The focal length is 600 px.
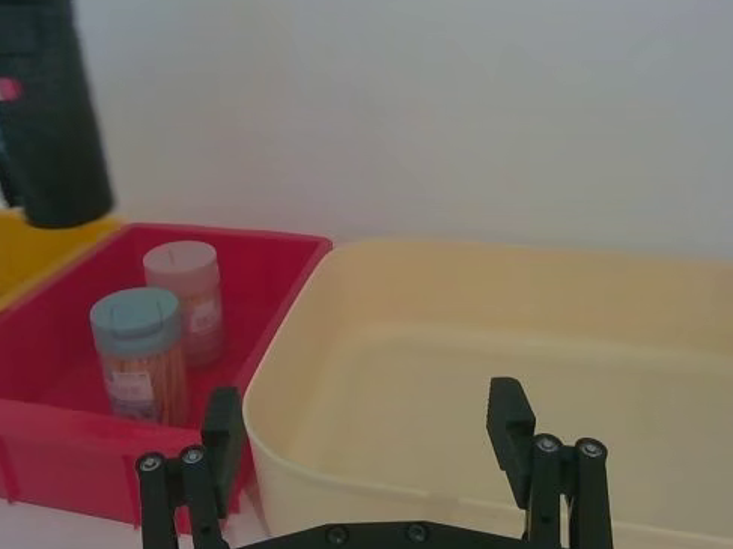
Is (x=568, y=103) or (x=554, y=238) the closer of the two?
(x=568, y=103)

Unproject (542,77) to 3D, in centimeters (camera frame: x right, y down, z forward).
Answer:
(13.9, -15.6, 47.2)

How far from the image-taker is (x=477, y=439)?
0.373 metres

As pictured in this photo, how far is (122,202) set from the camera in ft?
1.914

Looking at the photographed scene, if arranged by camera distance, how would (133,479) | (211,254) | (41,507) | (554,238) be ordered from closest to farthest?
(133,479) < (41,507) < (211,254) < (554,238)

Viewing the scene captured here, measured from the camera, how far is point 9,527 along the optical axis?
30.1 cm

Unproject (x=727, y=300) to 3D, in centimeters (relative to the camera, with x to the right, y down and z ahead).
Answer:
(25.9, 1.8, 43.6)

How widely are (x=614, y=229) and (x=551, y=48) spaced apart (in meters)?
0.161

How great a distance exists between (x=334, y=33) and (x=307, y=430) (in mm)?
316

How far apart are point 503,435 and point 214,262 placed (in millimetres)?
289

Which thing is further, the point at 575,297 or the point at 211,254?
the point at 575,297

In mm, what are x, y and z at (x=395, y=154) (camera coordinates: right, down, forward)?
(24, -105, 518)

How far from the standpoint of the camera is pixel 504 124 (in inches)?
19.36

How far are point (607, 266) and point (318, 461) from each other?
0.824 ft

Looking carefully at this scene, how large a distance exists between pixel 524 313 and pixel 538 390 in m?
0.066

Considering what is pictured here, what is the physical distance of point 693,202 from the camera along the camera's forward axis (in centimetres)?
49.3

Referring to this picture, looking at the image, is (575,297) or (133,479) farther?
(575,297)

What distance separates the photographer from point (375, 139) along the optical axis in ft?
1.691

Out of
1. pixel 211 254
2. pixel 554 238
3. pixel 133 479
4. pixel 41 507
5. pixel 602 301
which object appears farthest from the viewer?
pixel 554 238

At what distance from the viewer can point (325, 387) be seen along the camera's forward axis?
411 millimetres

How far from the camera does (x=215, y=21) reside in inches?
19.47

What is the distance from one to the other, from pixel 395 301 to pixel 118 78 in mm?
326

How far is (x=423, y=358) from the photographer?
0.450 metres
